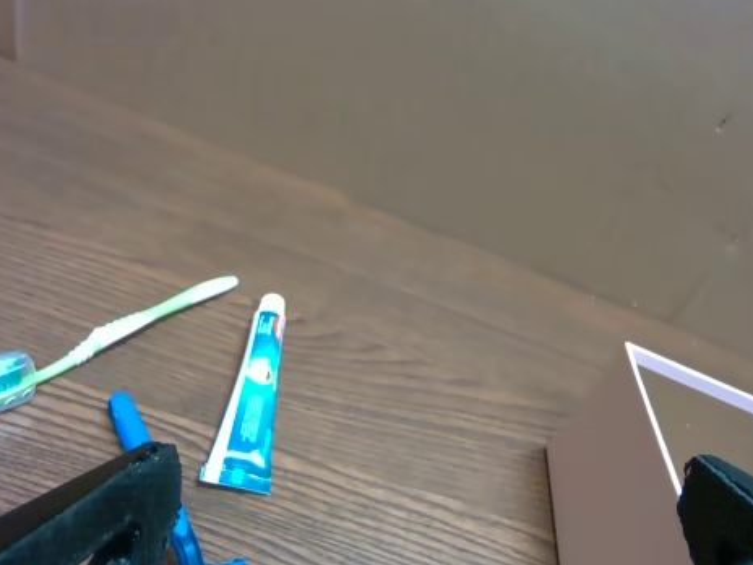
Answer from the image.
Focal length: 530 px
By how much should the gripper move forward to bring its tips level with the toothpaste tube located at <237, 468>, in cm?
12.2 cm

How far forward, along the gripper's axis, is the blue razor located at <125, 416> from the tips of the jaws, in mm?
129 mm

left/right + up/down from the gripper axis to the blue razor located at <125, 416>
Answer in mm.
left: 146 mm, down: 95 mm

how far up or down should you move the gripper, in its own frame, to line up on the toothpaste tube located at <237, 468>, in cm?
down: 12.1 cm

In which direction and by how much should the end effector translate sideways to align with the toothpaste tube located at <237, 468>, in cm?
left: 9.3 cm

